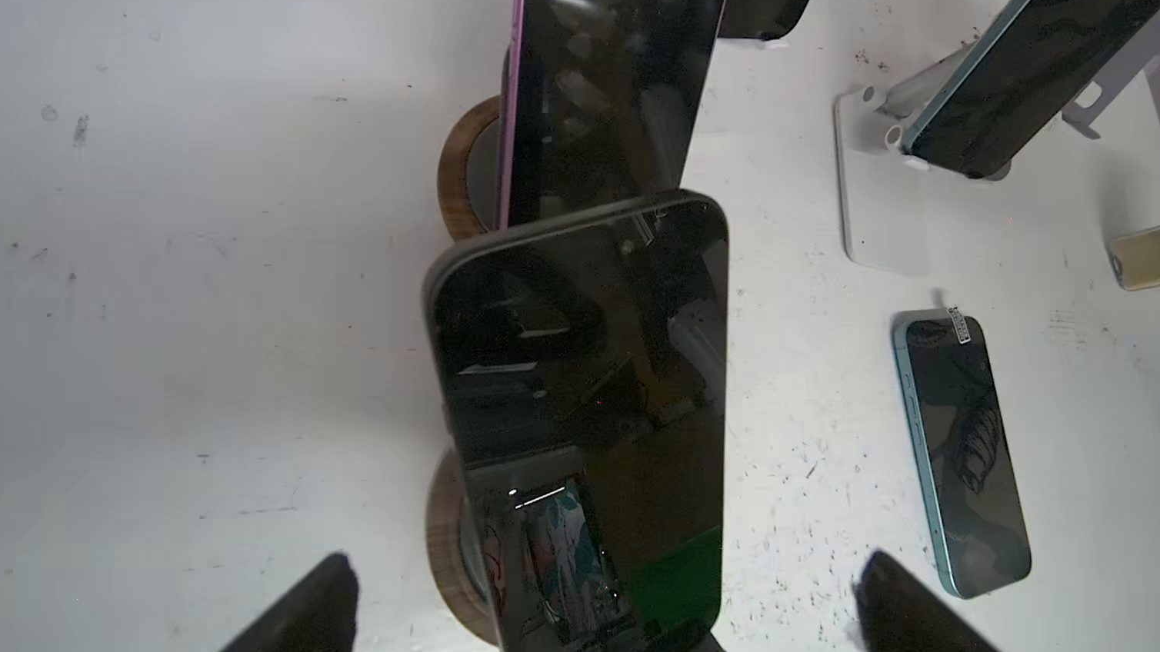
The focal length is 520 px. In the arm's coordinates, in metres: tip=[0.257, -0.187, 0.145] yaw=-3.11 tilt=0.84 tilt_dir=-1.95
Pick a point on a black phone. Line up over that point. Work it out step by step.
Black phone: at (580, 407)
Spot straight below the gripper: (545, 541)
Gap right in the picture ≈ 0.002 m
Gap up in the picture ≈ 0.029 m
Picture right, in the arm's axes = (cos(yaw), sin(yaw)) = (cos(-3.11), sin(-3.11)) = (-1.000, -0.032)
Picture up, in the arm's axes = (-sin(yaw), cos(yaw)) = (0.032, -1.000)
Move = gap right × picture right + gap up × picture up = 0.002 × (-1.000, -0.032) + 0.029 × (0.032, -1.000) = (-0.001, -0.029) m
Target = tip + move = (0.257, -0.187) + (-0.001, -0.029) = (0.256, -0.216) m
Length of the move = √((-0.001)² + (-0.029)²) = 0.029 m
Lined up before moving (within 0.02 m)? 0.029 ≥ 0.02, so no
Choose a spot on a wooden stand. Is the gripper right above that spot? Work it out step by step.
Wooden stand: at (447, 549)
Spot straight below the gripper: (545, 541)
Gap right in the picture ≈ -0.010 m
Gap up in the picture ≈ -0.015 m
Picture right, in the arm's axes = (cos(yaw), sin(yaw)) = (cos(-3.11), sin(-3.11)) = (-1.000, -0.032)
Picture up, in the arm's axes = (-sin(yaw), cos(yaw)) = (0.032, -1.000)
Move = gap right × picture right + gap up × picture up = -0.010 × (-1.000, -0.032) + (-0.015) × (0.032, -1.000) = (0.010, 0.015) m
Target = tip + move = (0.257, -0.187) + (0.010, 0.015) = (0.267, -0.172) m
Length of the move = √(0.010² + 0.015²) = 0.018 m
Lined up (within 0.02 m)? 0.018 < 0.02, so yes
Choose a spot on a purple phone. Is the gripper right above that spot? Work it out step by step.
Purple phone: at (611, 31)
Spot straight below the gripper: (545, 541)
Gap right in the picture ≈ 0.015 m
Gap up in the picture ≈ 0.138 m
Picture right, in the arm's axes = (cos(yaw), sin(yaw)) = (cos(-3.11), sin(-3.11)) = (-1.000, -0.032)
Picture up, in the arm's axes = (-sin(yaw), cos(yaw)) = (0.032, -1.000)
Move = gap right × picture right + gap up × picture up = 0.015 × (-1.000, -0.032) + 0.138 × (0.032, -1.000) = (-0.011, -0.138) m
Target = tip + move = (0.257, -0.187) + (-0.011, -0.138) = (0.246, -0.325) m
Length of the move = √((-0.011)² + (-0.138)²) = 0.138 m
Lined up (within 0.02 m)? 0.138 ≥ 0.02, so no
